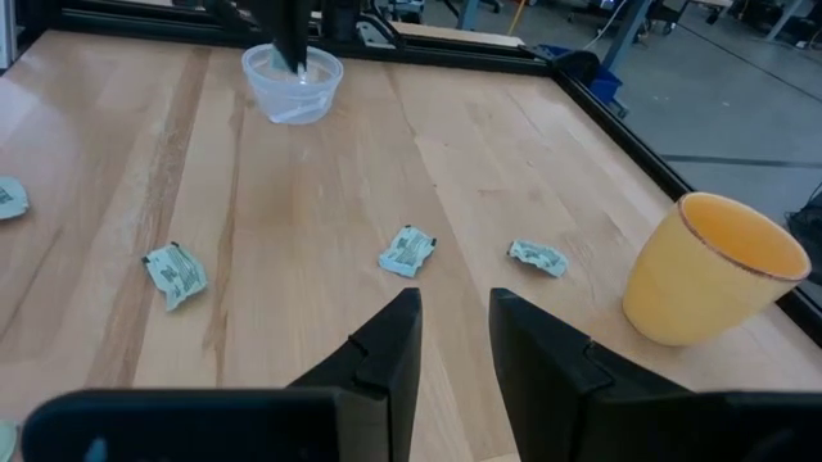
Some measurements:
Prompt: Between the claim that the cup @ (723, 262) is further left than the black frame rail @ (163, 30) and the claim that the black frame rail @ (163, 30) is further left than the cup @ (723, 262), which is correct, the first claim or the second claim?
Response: the second claim

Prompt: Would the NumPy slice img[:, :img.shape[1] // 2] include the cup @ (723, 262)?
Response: no

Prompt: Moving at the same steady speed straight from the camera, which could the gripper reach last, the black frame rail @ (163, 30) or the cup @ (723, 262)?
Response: the black frame rail

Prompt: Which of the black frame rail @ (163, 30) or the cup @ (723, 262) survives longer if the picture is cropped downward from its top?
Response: the cup

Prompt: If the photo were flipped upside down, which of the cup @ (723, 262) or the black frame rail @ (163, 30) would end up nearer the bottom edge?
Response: the black frame rail

